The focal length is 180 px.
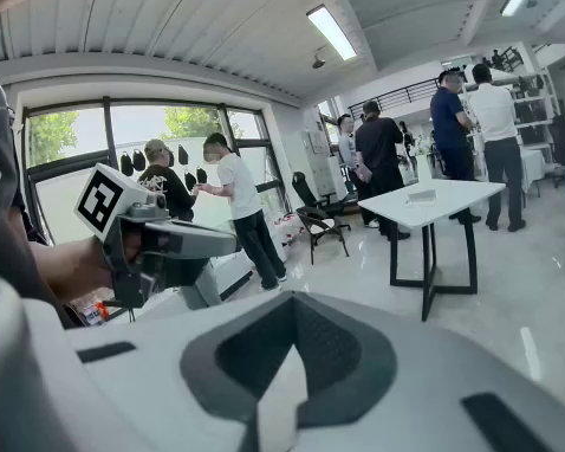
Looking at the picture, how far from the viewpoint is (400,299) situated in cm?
116.8

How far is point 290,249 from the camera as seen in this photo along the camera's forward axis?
9.612 feet

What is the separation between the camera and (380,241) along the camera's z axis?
6.931ft

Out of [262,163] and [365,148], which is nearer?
[365,148]

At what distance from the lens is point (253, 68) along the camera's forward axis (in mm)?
2167

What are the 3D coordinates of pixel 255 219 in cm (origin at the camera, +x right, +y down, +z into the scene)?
(-26.8, -6.3, 179.0)

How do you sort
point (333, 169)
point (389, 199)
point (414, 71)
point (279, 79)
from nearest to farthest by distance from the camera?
point (389, 199)
point (279, 79)
point (333, 169)
point (414, 71)

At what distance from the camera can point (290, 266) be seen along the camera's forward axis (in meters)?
2.36

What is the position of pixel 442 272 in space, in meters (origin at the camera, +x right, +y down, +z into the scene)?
(1.339, 0.435, 1.170)

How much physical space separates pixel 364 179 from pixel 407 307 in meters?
1.45

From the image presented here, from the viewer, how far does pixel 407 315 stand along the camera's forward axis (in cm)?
101.7

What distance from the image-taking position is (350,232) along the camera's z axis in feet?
9.03

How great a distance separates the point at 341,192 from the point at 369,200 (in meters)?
2.83

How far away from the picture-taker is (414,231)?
6.429 ft

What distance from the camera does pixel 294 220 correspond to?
3.20 m

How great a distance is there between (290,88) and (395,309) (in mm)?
4167

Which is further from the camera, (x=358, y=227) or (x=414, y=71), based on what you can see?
(x=414, y=71)

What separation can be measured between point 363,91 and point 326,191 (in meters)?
6.07

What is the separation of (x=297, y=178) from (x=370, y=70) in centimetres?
292.1

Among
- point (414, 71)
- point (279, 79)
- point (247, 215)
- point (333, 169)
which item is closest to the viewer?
point (247, 215)

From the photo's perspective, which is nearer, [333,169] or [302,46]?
[302,46]

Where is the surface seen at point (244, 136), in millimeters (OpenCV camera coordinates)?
(-727, -1618, 3005)

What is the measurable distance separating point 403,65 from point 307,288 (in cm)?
438.9
